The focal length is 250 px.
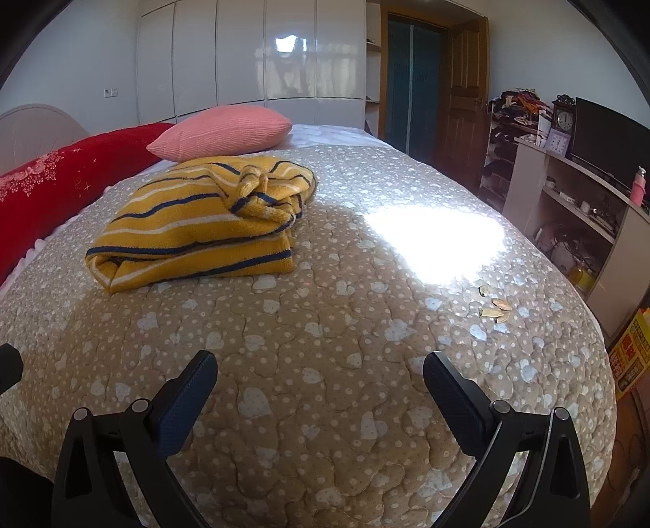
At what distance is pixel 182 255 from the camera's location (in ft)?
0.581

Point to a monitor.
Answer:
(601,163)

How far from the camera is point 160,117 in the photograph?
1.620 metres

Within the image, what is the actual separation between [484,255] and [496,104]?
2.268 meters

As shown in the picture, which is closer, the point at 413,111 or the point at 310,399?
the point at 310,399

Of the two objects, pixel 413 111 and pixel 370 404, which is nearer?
pixel 370 404

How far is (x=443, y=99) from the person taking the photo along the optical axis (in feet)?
7.286

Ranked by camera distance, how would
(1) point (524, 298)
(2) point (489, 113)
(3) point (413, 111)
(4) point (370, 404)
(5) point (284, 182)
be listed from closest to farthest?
(4) point (370, 404) → (1) point (524, 298) → (5) point (284, 182) → (2) point (489, 113) → (3) point (413, 111)

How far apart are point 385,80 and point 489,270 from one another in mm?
2989

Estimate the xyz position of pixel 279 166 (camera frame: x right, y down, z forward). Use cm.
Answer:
(-4.7, -13.0, 26.4)

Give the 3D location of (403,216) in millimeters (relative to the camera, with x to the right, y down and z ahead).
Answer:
(95, -72, 270)

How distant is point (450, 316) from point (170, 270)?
0.699ft

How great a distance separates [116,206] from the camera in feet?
1.271

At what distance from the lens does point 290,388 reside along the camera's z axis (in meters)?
0.121

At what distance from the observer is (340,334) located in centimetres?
14.8

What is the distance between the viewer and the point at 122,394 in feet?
0.340

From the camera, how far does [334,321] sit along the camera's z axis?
0.155 metres

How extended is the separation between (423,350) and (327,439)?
0.248ft
